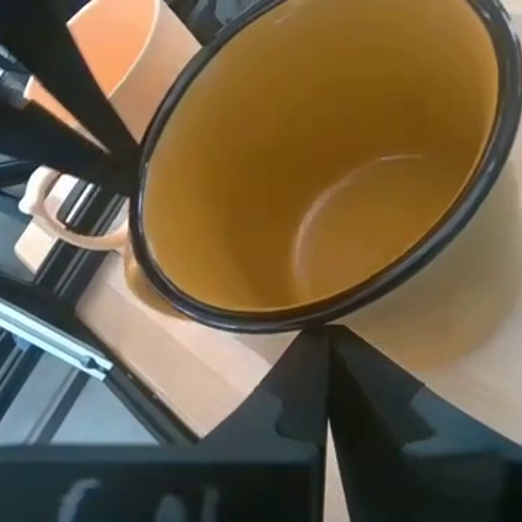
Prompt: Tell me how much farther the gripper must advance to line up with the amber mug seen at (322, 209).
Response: 10.9 cm

